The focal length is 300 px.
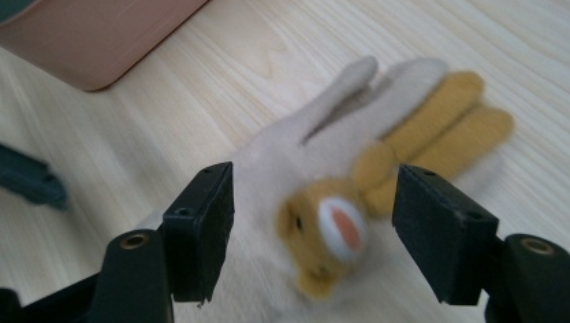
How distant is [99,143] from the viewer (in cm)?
21.0

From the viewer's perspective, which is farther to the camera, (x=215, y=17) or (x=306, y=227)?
(x=215, y=17)

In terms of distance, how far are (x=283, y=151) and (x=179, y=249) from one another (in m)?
0.087

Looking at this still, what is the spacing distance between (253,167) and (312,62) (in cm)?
9.5

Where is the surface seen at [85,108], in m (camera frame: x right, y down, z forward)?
(-0.149, -0.039, 0.221)

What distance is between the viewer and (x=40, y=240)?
194 millimetres

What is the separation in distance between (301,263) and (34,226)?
19.0cm

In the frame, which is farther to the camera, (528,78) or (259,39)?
(259,39)

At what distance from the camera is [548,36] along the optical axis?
18.1 centimetres

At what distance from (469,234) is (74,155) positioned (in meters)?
0.240

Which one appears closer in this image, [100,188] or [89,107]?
[100,188]

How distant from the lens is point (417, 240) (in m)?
0.086

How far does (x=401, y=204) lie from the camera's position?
0.095 m

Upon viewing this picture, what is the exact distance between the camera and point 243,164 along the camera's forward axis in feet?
0.503

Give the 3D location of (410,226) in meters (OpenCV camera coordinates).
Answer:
(0.038, 0.020, 0.090)

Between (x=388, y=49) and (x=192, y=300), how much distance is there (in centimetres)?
18.8

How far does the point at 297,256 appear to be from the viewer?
12.1 centimetres

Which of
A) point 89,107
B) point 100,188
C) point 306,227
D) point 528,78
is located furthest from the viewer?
point 89,107

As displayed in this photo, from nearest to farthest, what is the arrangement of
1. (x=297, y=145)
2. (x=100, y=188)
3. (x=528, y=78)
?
(x=297, y=145) < (x=528, y=78) < (x=100, y=188)

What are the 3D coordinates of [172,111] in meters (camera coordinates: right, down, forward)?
(-0.078, -0.035, 0.207)

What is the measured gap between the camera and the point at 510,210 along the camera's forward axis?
155 millimetres

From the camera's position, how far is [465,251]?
0.067m
